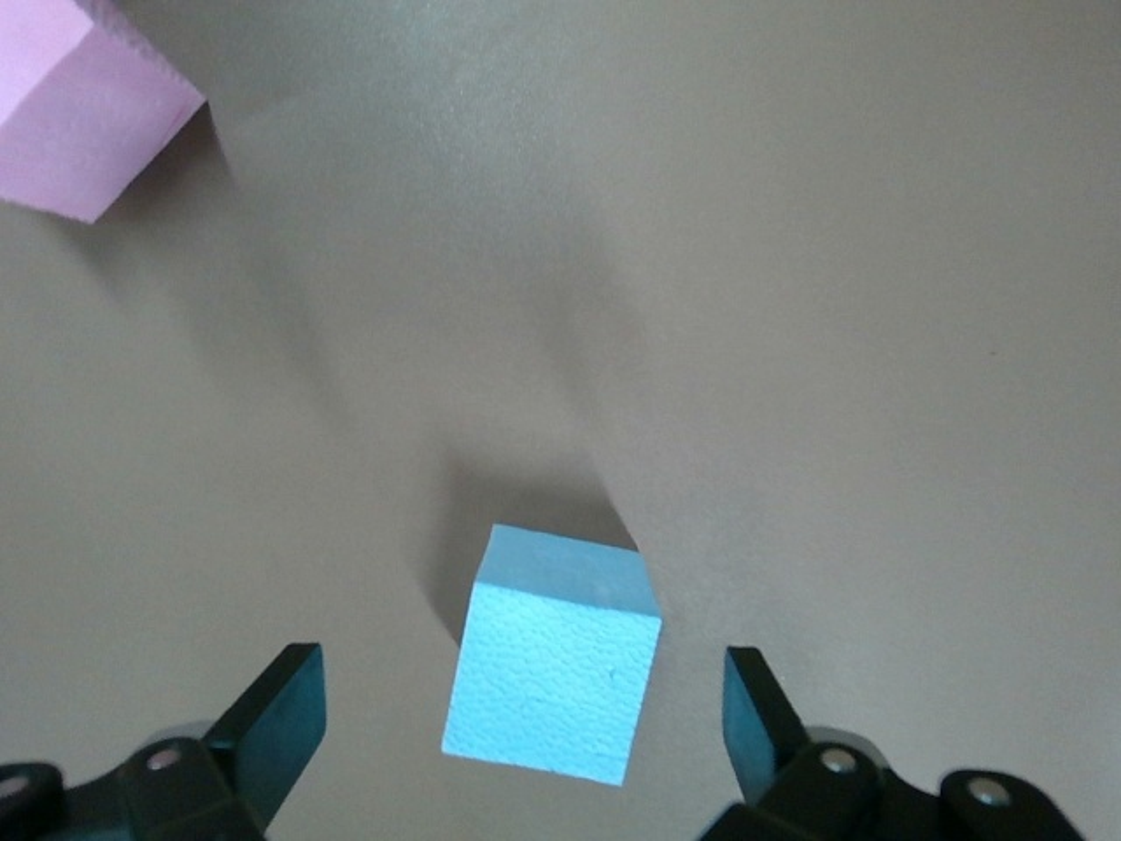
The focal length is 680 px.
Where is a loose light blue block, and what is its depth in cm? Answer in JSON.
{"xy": [552, 673], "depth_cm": 21.2}
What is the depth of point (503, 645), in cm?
21.0
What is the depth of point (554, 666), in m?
0.212
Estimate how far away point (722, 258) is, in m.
0.253
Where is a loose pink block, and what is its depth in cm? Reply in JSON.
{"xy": [79, 106], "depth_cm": 20.2}
